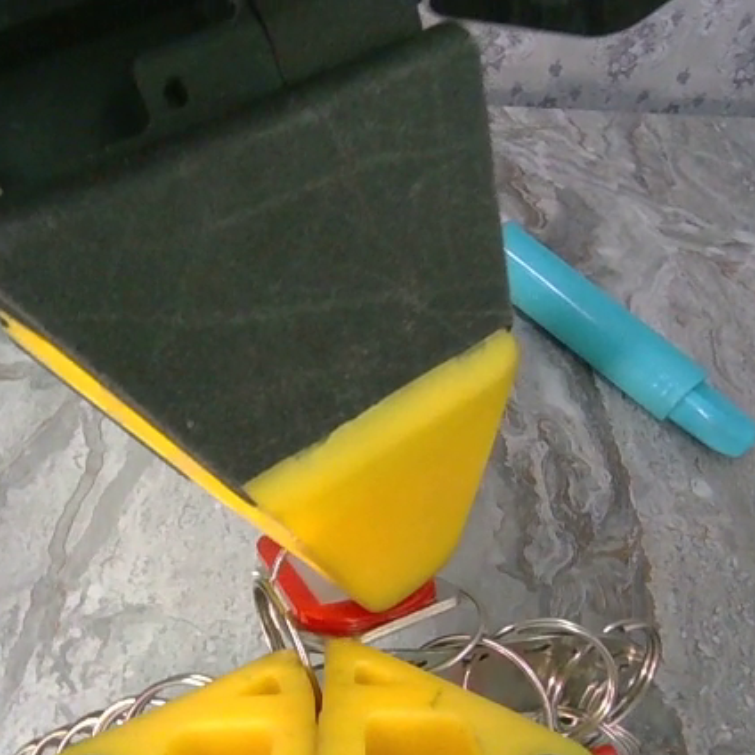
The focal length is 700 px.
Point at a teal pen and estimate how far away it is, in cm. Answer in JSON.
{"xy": [625, 351], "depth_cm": 34.4}
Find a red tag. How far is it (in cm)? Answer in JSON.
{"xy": [321, 606], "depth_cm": 9.9}
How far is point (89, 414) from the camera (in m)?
0.324
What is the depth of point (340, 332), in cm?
7.0
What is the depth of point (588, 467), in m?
0.331
